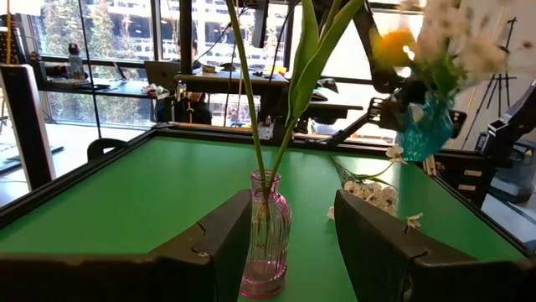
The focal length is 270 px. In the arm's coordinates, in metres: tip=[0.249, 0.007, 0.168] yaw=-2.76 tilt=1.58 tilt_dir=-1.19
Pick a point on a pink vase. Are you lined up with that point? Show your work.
Pink vase: pixel (266, 239)
Where the gripper would land, going straight down: below the image
Error right in the image ≈ -0.006 m
Error up in the image ≈ 0.106 m
Image right, in the arm's axes = (cos(yaw), sin(yaw)) = (cos(-2.76), sin(-2.76)) = (-0.928, -0.372)
Image up, in the arm's axes = (-sin(yaw), cos(yaw)) = (0.372, -0.928)
Move = error right * image right + error up * image up = -0.006 * (-0.928, -0.372) + 0.106 * (0.372, -0.928) = (0.045, -0.096) m
New position = tip + move = (0.249, 0.007) + (0.045, -0.096) = (0.294, -0.089) m
Length of the move = sqrt(0.045^2 + (-0.096)^2) = 0.106 m
Lined up (within 0.02 m)? 0.106 >= 0.02, so no
